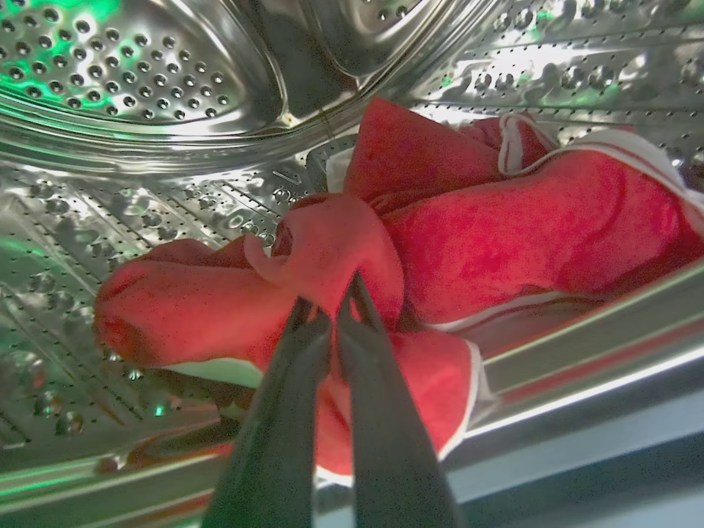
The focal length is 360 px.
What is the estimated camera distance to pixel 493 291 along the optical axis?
6.30 inches

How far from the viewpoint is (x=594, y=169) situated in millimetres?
153

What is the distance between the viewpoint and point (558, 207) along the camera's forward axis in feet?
0.50

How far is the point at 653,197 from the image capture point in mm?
143

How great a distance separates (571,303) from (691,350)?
4.1cm

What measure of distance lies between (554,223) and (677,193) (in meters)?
0.04

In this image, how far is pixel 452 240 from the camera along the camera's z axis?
158mm

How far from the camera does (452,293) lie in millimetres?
162

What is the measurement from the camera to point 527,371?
130mm

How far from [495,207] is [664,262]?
0.220 ft

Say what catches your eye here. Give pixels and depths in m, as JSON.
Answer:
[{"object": "clothes", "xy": [519, 235], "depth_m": 0.154}]

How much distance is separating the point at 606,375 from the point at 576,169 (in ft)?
0.28

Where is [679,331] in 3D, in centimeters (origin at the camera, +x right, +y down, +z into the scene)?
(10.7, 2.2, 11.7)

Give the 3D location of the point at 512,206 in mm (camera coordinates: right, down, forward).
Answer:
(69, -25, 156)

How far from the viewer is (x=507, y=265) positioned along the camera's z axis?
156 mm
